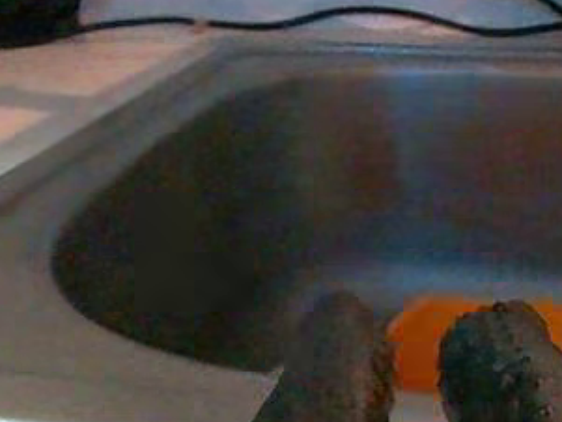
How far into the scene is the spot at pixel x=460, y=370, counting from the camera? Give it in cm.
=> ~9.5 cm
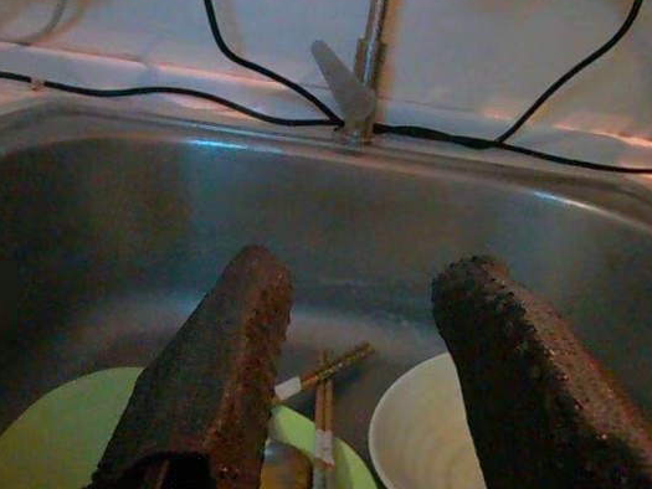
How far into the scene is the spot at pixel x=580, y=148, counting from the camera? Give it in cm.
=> ~51.5 cm
